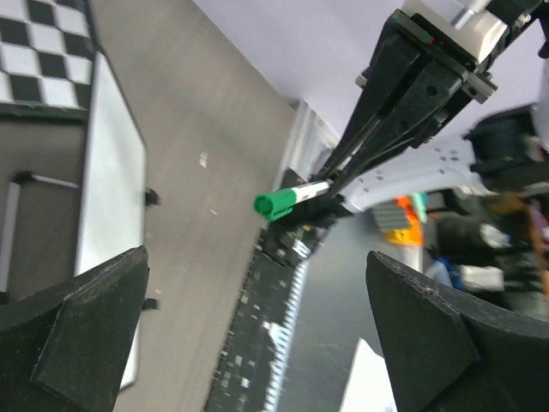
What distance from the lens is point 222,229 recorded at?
0.60 metres

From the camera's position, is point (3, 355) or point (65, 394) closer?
point (3, 355)

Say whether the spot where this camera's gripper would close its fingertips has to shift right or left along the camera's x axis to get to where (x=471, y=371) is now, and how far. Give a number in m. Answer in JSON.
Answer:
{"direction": "right", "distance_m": 0.047}

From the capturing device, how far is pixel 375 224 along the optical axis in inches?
38.56

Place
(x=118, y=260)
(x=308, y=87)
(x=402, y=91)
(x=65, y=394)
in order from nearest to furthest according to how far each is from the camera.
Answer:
(x=65, y=394), (x=118, y=260), (x=402, y=91), (x=308, y=87)

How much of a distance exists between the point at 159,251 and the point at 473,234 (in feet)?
10.85

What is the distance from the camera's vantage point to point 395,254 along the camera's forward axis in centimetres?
102.4

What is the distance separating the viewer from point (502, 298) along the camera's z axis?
12.141ft

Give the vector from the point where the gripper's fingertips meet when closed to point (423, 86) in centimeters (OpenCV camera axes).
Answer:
(9.9, -9.2, 8.1)

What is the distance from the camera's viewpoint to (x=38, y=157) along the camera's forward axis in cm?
42.2

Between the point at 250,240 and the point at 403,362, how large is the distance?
0.54 metres

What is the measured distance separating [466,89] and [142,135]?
0.44 m

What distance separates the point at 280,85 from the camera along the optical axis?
2.811ft

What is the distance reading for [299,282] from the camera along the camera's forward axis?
70.0cm

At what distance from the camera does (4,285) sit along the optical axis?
36.7 centimetres

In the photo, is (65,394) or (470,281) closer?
(65,394)

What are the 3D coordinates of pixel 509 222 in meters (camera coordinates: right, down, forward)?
(2.132, 0.152, 3.415)

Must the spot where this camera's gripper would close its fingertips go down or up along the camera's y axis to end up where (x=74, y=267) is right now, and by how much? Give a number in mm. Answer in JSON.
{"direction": "down", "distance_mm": 24}

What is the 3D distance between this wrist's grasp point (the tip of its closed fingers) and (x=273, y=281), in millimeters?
514

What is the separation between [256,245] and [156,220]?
0.636 ft

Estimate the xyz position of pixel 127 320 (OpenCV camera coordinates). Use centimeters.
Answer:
(-4.9, 3.8, 12.2)

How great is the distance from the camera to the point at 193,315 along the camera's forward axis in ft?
1.70

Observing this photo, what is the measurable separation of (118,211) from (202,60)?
16.55 inches

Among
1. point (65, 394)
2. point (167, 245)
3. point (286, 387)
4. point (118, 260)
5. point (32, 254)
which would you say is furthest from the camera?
point (286, 387)

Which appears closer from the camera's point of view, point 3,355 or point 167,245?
point 3,355

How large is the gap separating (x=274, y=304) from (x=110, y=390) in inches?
21.30

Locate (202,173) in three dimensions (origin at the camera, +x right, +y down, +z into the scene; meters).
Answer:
(-0.117, -0.052, 0.600)
